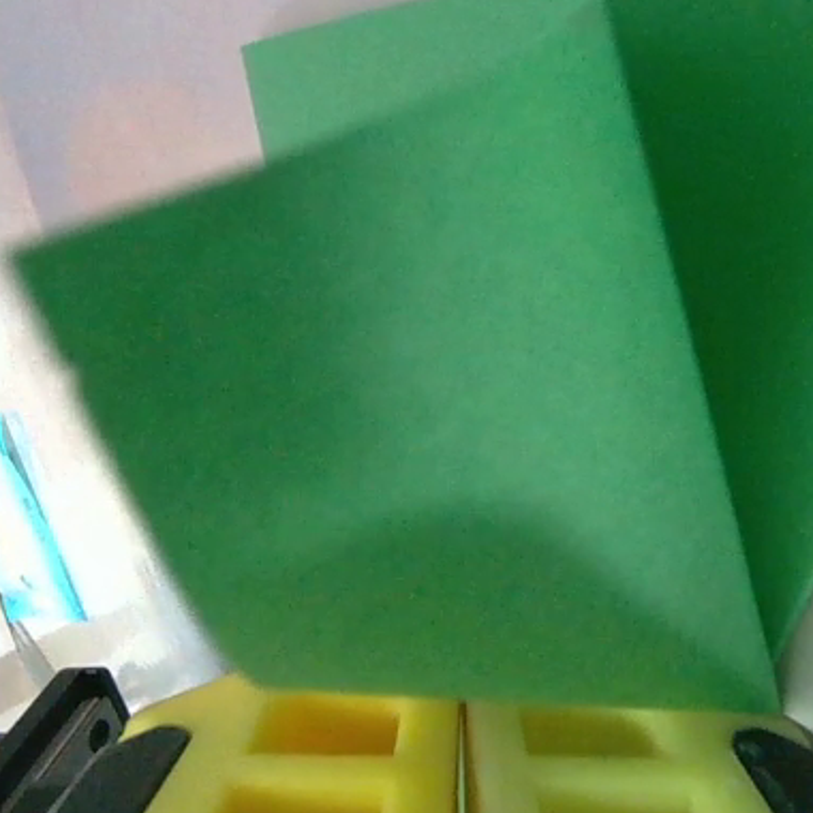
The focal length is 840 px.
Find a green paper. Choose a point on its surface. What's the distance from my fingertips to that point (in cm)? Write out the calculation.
Where the fingertips would meet: at (467, 636), depth ~ 9.4 cm
Green paper: at (390, 379), depth ~ 5.9 cm
Ahead = object depth - fingertip depth = 5.9 - 9.4 = -3.5 cm
Right of the fingertips ~ -0.6 cm
Down from the fingertips ~ -3.1 cm
Distance = sqrt(ahead**2 + right**2 + down**2) = sqrt((-3.5)**2 + (-0.6)**2 + (-3.1)**2) = 4.7 cm
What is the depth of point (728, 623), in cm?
6.4
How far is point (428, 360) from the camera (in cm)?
5.9
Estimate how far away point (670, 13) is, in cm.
5.3
